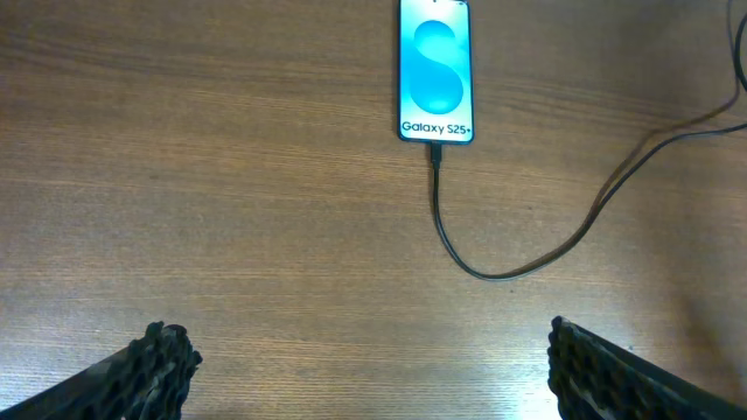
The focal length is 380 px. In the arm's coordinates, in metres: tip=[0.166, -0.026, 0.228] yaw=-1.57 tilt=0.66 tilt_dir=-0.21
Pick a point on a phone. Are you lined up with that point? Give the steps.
Phone: at (437, 104)
Spot straight below the gripper: (327, 300)
Gap right in the picture ≈ 0.101 m
Gap up in the picture ≈ 0.187 m
Picture right, in the arm's axes = (cos(yaw), sin(yaw)) = (cos(-1.57), sin(-1.57)) = (0.001, -1.000)
Picture up, in the arm's axes = (-sin(yaw), cos(yaw)) = (1.000, 0.001)
Move = gap right × picture right + gap up × picture up = 0.101 × (0.001, -1.000) + 0.187 × (1.000, 0.001) = (0.187, -0.101) m
New position = tip + move = (0.166, -0.026) + (0.187, -0.101) = (0.353, -0.127) m
Length of the move = √(0.187² + (-0.101)²) = 0.213 m
Lined up (within 0.02 m)? 0.213 ≥ 0.02, so no
